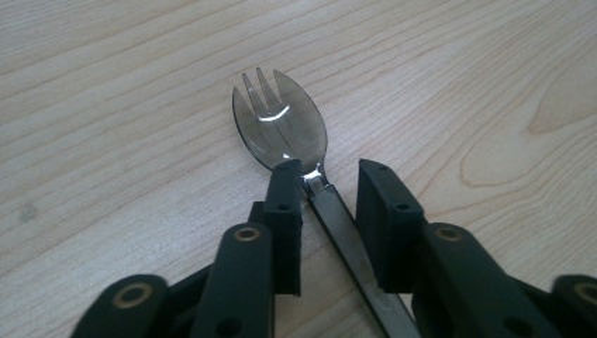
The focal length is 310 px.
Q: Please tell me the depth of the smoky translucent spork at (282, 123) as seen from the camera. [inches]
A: 4.1
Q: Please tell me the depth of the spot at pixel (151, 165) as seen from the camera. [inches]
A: 4.7
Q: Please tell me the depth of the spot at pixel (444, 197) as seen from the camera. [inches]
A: 4.9
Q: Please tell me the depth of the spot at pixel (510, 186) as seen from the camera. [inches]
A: 5.1
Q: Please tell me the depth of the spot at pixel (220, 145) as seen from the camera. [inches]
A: 4.9
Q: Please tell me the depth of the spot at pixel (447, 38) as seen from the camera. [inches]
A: 6.0
